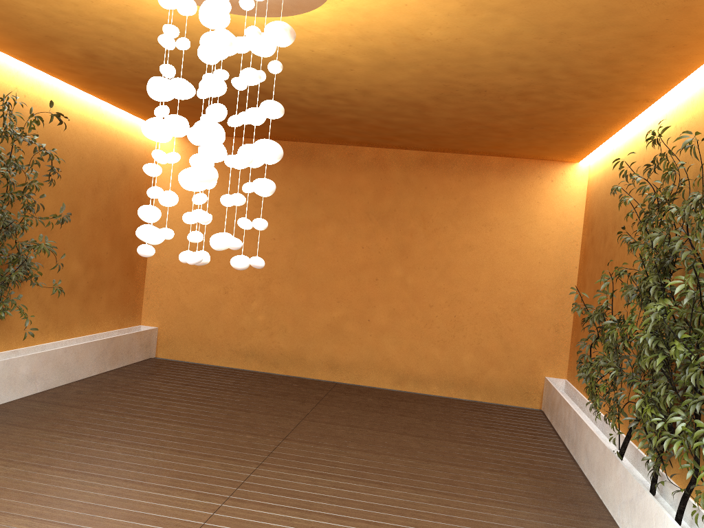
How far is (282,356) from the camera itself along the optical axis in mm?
7859

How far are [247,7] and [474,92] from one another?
91.9 inches

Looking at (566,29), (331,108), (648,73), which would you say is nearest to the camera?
(566,29)

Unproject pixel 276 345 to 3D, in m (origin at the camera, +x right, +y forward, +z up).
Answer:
(-0.98, 7.88, -1.05)

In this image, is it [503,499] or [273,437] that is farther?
[273,437]

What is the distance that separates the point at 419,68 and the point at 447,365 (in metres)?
4.18

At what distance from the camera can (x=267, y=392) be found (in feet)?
22.1

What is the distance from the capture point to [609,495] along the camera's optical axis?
4.31 meters

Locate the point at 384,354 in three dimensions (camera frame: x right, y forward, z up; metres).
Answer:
(0.41, 7.66, -1.14)

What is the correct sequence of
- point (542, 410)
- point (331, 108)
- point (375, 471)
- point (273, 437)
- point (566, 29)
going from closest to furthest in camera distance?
point (566, 29) < point (375, 471) < point (273, 437) < point (331, 108) < point (542, 410)

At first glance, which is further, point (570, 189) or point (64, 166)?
point (570, 189)

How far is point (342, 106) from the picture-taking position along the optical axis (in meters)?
5.72

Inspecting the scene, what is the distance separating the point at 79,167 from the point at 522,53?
4773 millimetres

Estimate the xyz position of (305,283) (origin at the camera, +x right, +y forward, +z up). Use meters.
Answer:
(-0.60, 7.82, -0.25)

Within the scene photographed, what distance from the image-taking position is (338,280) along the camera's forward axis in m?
7.75

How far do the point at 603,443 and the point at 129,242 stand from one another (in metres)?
5.84

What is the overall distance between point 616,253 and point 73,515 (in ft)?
16.0

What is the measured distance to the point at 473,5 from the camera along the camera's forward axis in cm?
324

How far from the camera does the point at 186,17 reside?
3849 mm

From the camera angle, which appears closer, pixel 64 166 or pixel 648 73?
pixel 648 73

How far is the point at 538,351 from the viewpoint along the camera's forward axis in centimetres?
737

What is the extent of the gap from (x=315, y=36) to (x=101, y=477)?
10.4ft

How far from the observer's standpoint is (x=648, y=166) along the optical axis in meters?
4.26
